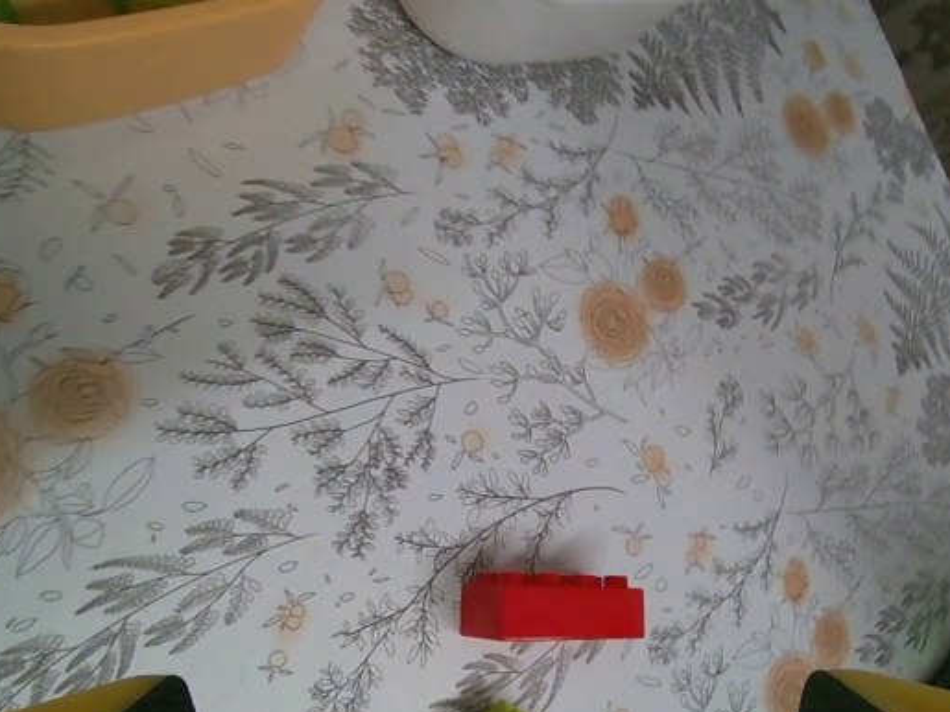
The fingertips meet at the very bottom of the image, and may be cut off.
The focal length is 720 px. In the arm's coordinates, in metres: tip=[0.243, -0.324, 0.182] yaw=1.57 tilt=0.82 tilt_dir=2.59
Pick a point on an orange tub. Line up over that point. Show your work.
Orange tub: pixel (83, 63)
Where the gripper would land: (247, 650)
Error right in the image ≈ -0.063 m
Error up in the image ≈ 0.157 m
Image right, in the arm's axes = (cos(yaw), sin(yaw)) = (cos(1.57), sin(1.57)) = (0.001, 1.000)
Image up, in the arm's axes = (-sin(yaw), cos(yaw)) = (-1.000, 0.001)
Move = error right · image right + error up · image up = -0.063 · (0.001, 1.000) + 0.157 · (-1.000, 0.001) = (-0.157, -0.063) m
New position = tip + move = (0.243, -0.324) + (-0.157, -0.063) = (0.086, -0.387) m
Distance to move = √((-0.157)² + (-0.063)²) = 0.169 m
Already lined up (within 0.02 m)? 0.169 ≥ 0.02, so no
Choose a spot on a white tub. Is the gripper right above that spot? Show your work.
White tub: pixel (495, 32)
Where the gripper would land: (247, 650)
Error right in the image ≈ 0.077 m
Error up in the image ≈ 0.241 m
Image right, in the arm's axes = (cos(yaw), sin(yaw)) = (cos(1.57), sin(1.57)) = (0.001, 1.000)
Image up, in the arm's axes = (-sin(yaw), cos(yaw)) = (-1.000, 0.001)
Move = error right · image right + error up · image up = 0.077 · (0.001, 1.000) + 0.241 · (-1.000, 0.001) = (-0.241, 0.077) m
New position = tip + move = (0.243, -0.324) + (-0.241, 0.077) = (0.002, -0.247) m
Distance to move = √((-0.241)² + 0.077²) = 0.253 m
Lined up (within 0.02 m)? 0.253 ≥ 0.02, so no
